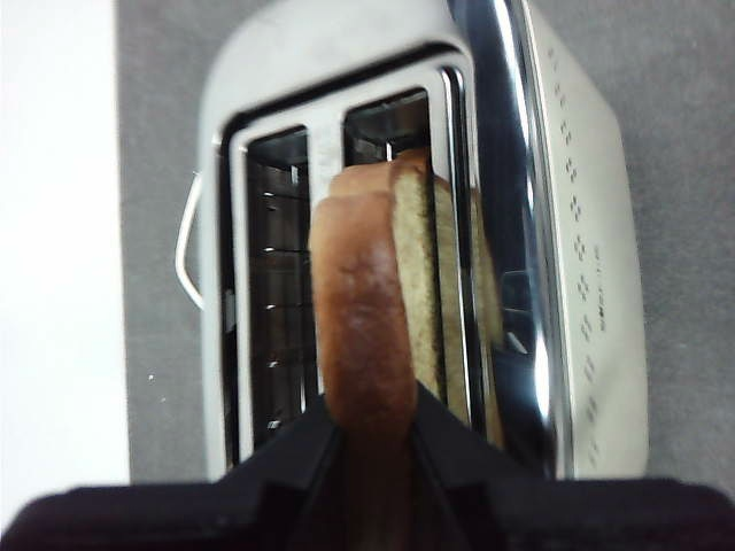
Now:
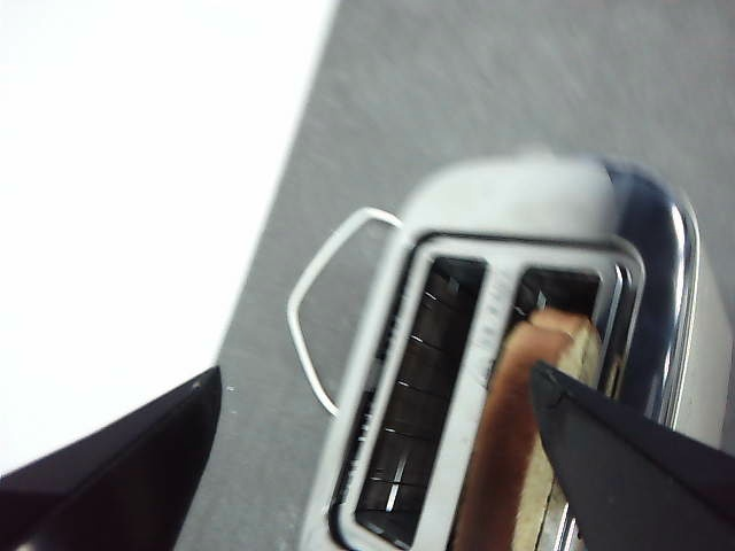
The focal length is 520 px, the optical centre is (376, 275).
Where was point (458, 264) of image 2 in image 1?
[276, 142]
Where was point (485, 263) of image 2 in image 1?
[302, 128]
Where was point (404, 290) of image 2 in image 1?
[231, 200]
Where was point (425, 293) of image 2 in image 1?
[258, 193]
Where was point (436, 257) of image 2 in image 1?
[250, 144]
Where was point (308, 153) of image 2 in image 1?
[139, 96]
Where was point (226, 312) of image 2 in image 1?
[118, 301]
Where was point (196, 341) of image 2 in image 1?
[96, 342]
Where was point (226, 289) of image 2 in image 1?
[108, 277]
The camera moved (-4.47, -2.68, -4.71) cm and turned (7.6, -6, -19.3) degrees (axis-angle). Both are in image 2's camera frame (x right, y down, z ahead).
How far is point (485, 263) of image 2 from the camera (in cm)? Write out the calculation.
In image 1: (302, 128)
Lens distortion: small
With the camera's turn undone = (302, 128) rotated by (-7.6, 6, 19.3) degrees = (397, 193)
Disparity in x = 397 - 485 = -88 px
Pixels from centre = 397 - 376 = 21 px
Depth = (focal length · move right - pixels from centre · move ahead) / disparity = (520 · (-4.47) - 21 · (-4.71)) / (-88) = (-2324.4 - (-98.91)) / (-88) = -2225.49 / (-88) = 25.3 cm
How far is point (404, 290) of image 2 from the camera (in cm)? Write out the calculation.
In image 1: (231, 200)
Lens distortion: small
With the camera's turn undone = (231, 200) rotated by (-7.6, 6, 19.3) degrees = (309, 236)
Disparity in x = 309 - 404 = -95 px
Pixels from centre = 309 - 376 = -67 px
Depth = (focal length · move right - pixels from centre · move ahead) / disparity = (520 · (-4.47) - (-67) · (-4.71)) / (-95) = (-2324.4 - 315.57) / (-95) = -2639.97 / (-95) = 27.8 cm
